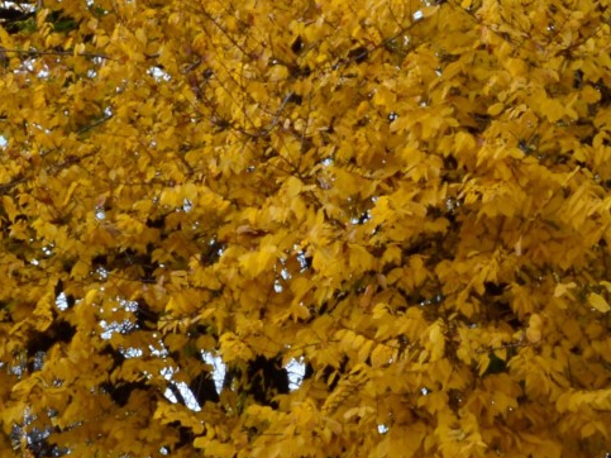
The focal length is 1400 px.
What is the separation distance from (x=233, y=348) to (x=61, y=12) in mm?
3460

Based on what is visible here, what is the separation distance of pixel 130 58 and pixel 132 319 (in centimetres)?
136

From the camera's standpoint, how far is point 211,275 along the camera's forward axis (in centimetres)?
644

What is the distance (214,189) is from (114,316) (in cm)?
92

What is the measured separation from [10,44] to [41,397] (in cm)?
261

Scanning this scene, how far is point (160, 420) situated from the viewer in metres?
7.02

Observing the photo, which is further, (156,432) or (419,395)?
(156,432)

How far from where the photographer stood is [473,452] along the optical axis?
16.0ft

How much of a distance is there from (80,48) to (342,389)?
3.09 metres

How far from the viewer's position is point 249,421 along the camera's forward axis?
21.9ft

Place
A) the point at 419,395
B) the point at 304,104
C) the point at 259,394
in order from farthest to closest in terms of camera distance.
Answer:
1. the point at 259,394
2. the point at 304,104
3. the point at 419,395

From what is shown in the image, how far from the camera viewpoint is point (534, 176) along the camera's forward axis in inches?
205

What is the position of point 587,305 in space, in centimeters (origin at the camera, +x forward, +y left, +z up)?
(605, -124, -34)

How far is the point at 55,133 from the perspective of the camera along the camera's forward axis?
750 centimetres

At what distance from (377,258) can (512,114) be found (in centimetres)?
92

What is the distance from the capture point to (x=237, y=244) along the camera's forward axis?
618cm

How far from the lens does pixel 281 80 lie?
666cm

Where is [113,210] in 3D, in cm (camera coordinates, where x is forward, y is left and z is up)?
(723, 97, 9)

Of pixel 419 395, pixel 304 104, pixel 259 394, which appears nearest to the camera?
pixel 419 395

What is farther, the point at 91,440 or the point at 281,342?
the point at 91,440

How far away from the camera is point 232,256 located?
602cm

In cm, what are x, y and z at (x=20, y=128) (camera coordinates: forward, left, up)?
(784, 155, 55)

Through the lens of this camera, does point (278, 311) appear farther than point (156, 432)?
No
